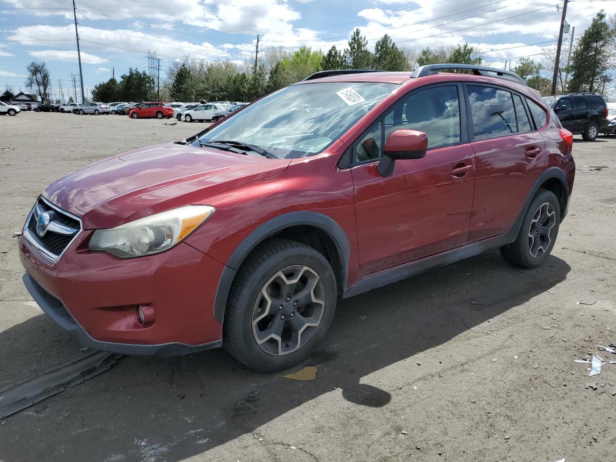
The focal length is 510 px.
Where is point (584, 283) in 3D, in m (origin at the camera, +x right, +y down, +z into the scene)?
(2.52, 0.47, 4.63)

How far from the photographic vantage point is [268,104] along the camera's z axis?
4.16 meters

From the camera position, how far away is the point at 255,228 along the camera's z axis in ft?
9.12

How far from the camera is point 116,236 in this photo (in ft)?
8.42

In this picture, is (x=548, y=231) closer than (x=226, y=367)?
No

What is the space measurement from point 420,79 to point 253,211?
1.83m

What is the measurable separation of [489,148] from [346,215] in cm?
162

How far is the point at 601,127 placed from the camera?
71.2 feet

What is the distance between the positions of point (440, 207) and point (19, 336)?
308 cm

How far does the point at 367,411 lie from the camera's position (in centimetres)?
272

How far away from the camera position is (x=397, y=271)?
3.62m

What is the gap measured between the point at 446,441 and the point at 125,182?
7.31 ft

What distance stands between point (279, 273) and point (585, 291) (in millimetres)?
3028

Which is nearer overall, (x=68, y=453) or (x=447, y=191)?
(x=68, y=453)

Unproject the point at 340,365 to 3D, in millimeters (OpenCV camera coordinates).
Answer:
(202, 840, 3179)

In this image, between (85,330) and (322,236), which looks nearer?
(85,330)

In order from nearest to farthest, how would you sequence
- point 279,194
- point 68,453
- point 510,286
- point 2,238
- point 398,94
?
point 68,453 → point 279,194 → point 398,94 → point 510,286 → point 2,238

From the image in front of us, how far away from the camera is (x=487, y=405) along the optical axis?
2787mm

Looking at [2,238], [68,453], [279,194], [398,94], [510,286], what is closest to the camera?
[68,453]

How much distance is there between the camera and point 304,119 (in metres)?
3.62

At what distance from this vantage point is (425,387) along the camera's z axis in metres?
2.96

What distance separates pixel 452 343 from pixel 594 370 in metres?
0.87

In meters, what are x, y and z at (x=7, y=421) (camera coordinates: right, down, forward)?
(-1.53, 0.97, 2.59)
